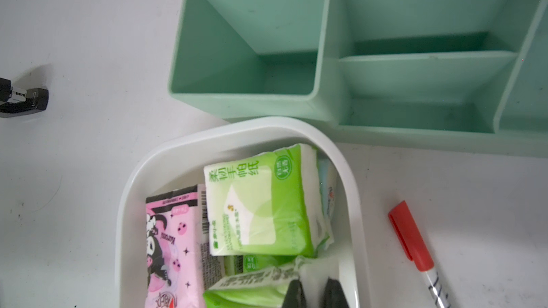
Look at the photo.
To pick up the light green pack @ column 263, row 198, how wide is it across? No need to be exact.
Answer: 7 centimeters
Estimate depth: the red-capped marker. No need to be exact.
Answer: 15 centimeters
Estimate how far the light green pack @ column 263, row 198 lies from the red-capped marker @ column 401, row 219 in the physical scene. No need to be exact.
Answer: 9 centimeters
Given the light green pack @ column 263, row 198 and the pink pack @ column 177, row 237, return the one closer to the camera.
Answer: the light green pack
